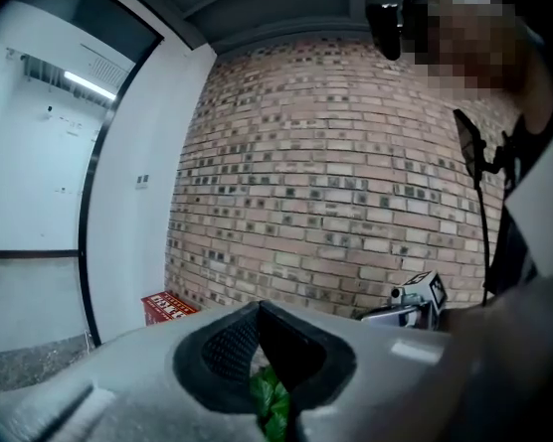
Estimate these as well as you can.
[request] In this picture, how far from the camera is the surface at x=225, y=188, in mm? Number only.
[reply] 783
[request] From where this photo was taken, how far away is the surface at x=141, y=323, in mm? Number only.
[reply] 745
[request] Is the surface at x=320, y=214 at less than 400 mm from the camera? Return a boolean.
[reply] false
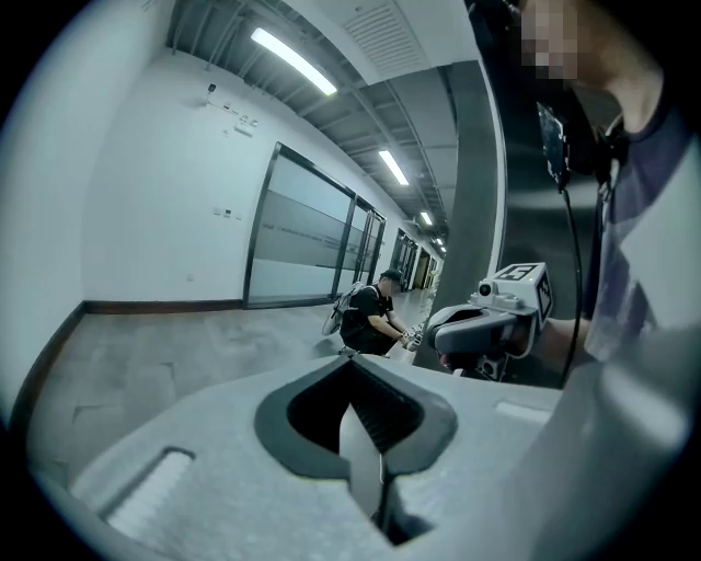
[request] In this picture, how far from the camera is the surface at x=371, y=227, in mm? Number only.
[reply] 4594
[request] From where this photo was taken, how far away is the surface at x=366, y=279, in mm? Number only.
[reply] 4947
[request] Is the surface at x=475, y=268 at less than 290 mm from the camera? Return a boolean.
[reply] false
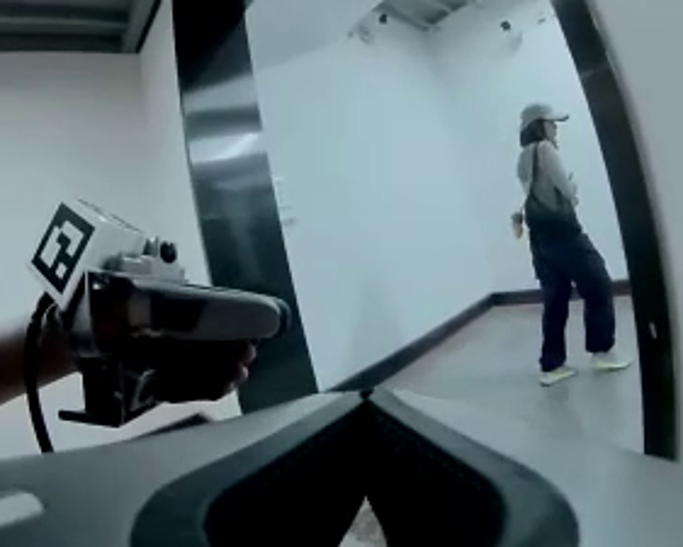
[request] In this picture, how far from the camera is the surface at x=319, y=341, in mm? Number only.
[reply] 2477
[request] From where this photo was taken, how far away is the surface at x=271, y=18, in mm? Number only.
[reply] 2107
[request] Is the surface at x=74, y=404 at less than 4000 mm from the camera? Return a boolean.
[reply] true
